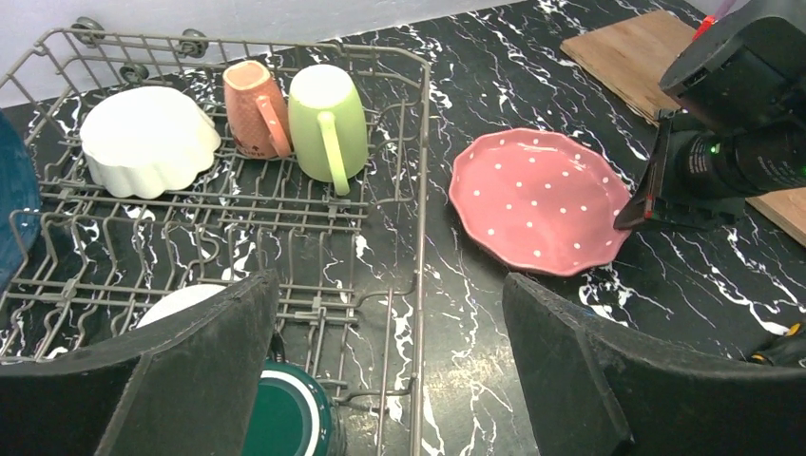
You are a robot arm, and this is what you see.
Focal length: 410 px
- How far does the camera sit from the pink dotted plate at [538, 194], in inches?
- I'd say 18.3 inches.
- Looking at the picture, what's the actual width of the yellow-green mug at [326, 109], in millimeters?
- Around 76 millimeters, I'd say.
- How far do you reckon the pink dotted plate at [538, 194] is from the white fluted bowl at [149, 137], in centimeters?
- approx 42.2 centimeters
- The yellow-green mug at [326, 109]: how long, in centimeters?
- 12.7 centimeters end to end.
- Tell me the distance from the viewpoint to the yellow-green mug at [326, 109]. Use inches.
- I'd estimate 14.8 inches.
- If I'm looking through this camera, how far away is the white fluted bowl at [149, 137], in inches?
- Close to 16.5 inches.
